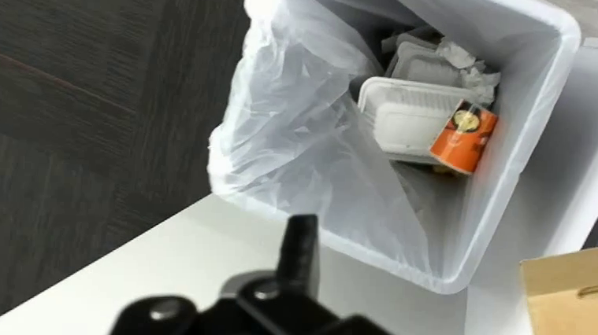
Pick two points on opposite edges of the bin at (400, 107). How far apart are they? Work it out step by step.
Physical size ≈ 37.9 cm
Edges: (244, 42), (526, 161)
Size in pixels = √((526 - 244)² + (161 - 42)²) = 306 px
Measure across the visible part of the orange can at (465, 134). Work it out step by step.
Physical size ≈ 11.8 cm
Edges: (448, 166), (481, 107)
Size in pixels = √((481 - 448)² + (166 - 107)²) = 68 px
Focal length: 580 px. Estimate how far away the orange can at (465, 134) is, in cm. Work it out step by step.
Distance from the camera = focal length × physical size / size in pixels = 580 × 11.8 / 68 = 100.6 cm
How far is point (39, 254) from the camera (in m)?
1.849
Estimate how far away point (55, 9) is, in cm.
162.6
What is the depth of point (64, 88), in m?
1.682
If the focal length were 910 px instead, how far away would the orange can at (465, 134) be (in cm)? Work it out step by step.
Distance from the camera = focal length × physical size / size in pixels = 910 × 11.8 / 68 = 157.9 cm
